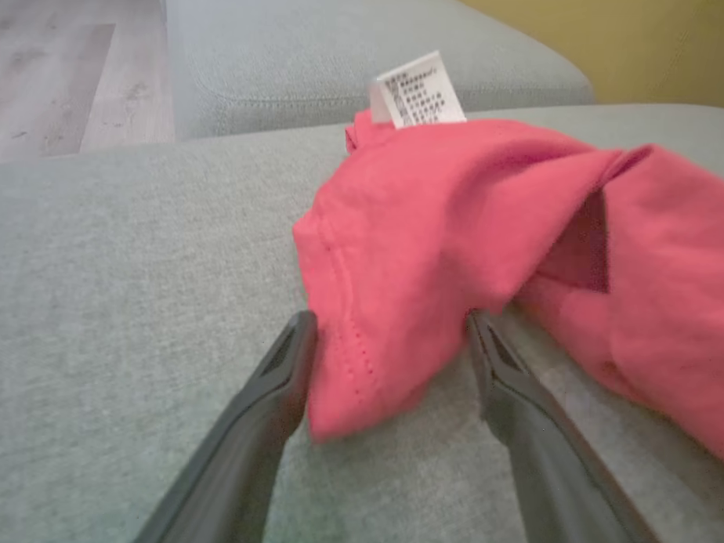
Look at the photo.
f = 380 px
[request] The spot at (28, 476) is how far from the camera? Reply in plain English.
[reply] 88 mm or so.
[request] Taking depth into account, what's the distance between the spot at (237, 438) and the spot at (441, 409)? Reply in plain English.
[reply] roughly 57 mm
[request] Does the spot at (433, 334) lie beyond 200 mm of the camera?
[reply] no
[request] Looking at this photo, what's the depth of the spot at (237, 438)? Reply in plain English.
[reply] Its depth is about 67 mm.
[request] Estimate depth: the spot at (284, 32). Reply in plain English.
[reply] The spot at (284, 32) sits about 463 mm away.
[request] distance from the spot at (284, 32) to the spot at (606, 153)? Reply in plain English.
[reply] About 465 mm, straight-line.
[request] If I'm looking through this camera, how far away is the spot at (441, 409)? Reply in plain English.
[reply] Around 103 mm.
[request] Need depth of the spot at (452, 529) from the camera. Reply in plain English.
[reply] It's 82 mm away.
